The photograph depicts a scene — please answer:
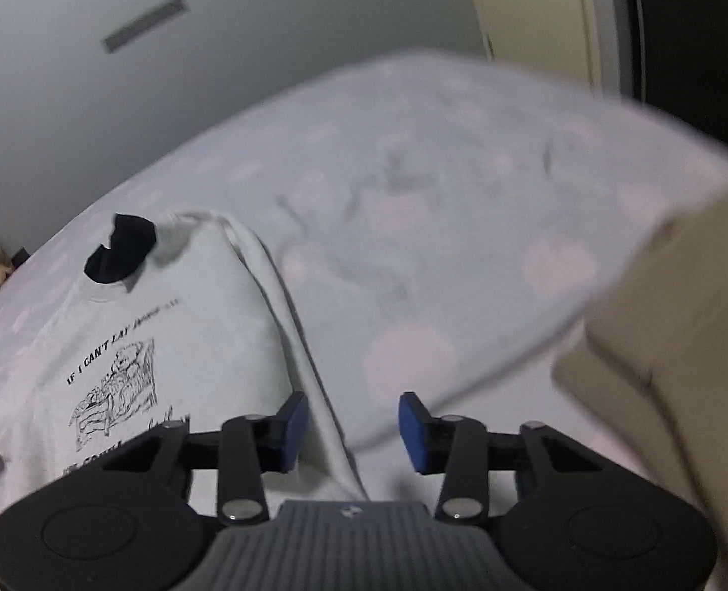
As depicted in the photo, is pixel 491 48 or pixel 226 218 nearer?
pixel 226 218

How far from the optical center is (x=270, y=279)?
13.30 inches

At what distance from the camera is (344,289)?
11.89 inches

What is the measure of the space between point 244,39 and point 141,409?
1865 millimetres

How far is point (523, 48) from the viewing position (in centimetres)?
158.4

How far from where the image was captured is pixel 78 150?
55.30 inches

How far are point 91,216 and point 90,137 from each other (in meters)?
1.07

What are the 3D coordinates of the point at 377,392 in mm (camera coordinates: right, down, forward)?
(9, 60, 227)

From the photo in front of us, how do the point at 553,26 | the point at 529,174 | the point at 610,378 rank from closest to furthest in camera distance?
the point at 610,378, the point at 529,174, the point at 553,26

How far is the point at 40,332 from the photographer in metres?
0.44

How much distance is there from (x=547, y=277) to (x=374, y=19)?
79.51 inches

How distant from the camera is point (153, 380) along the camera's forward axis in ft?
0.95

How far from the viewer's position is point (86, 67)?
1.19 meters

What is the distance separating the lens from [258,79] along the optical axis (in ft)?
5.27

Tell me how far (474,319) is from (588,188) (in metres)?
0.20

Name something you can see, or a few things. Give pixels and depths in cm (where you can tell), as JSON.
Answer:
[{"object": "white T-shirt", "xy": [200, 325], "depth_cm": 32.2}, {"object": "beige cloth", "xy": [672, 350]}]

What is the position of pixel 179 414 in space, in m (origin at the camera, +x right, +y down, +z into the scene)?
(-0.144, 0.092, 0.254)

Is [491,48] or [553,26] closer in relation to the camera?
[553,26]
